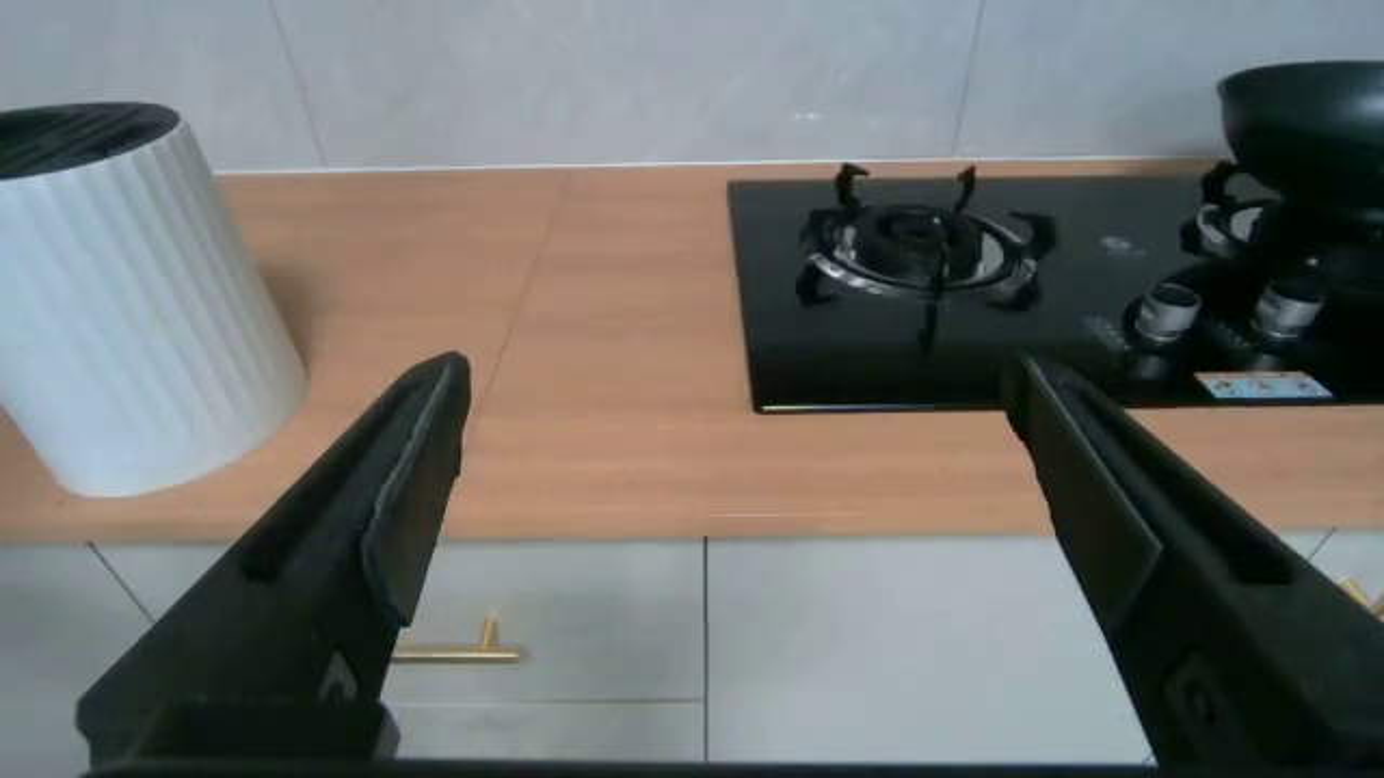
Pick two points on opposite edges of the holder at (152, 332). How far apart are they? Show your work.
Actual span ≈ 23.4 cm
Edges: (152, 104), (152, 491)
Span in pixels = 491 − 104 = 387 px
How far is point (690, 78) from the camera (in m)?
0.815
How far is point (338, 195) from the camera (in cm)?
71.6
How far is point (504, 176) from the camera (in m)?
0.746
